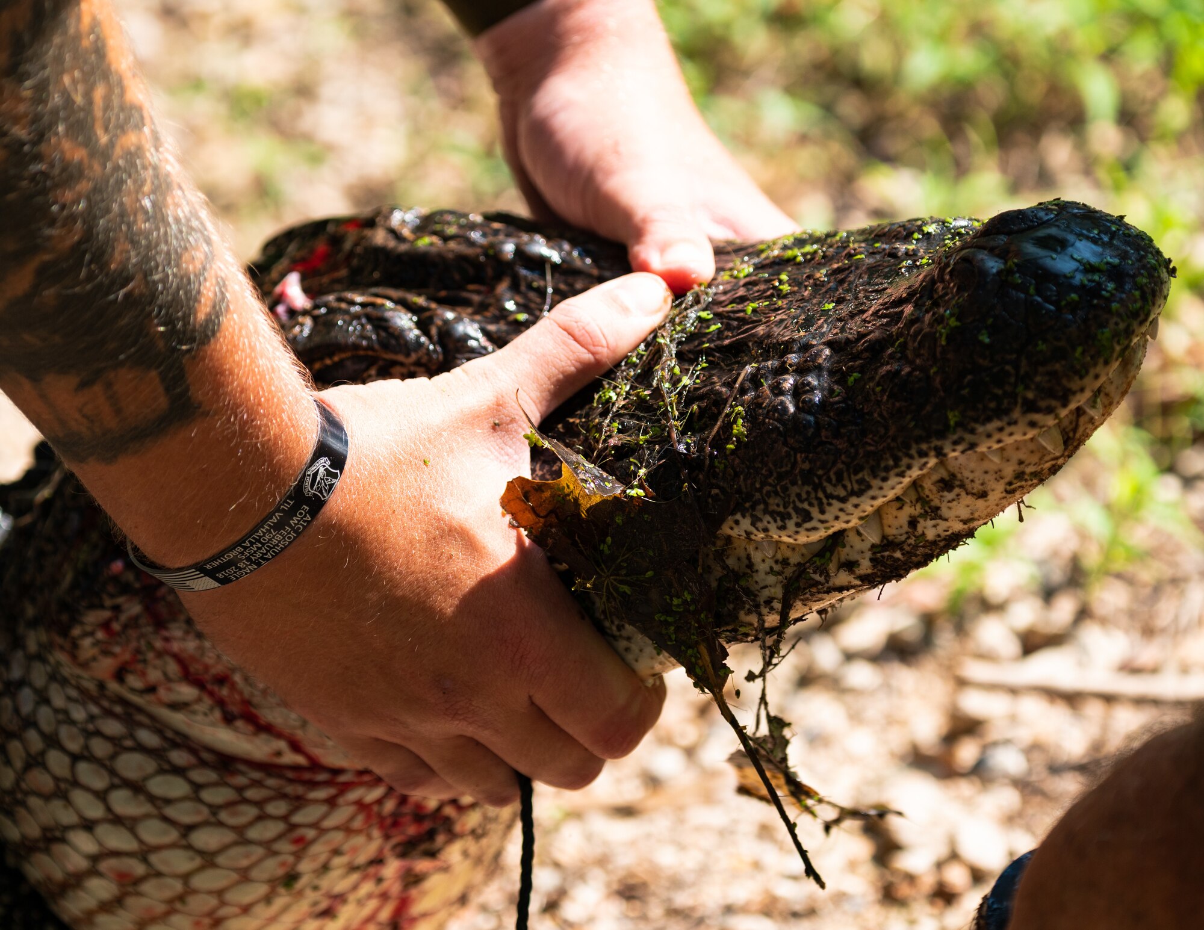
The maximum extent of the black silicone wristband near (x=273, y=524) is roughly 6.2 centimeters.
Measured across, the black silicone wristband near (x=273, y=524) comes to 1.0 centimeters.
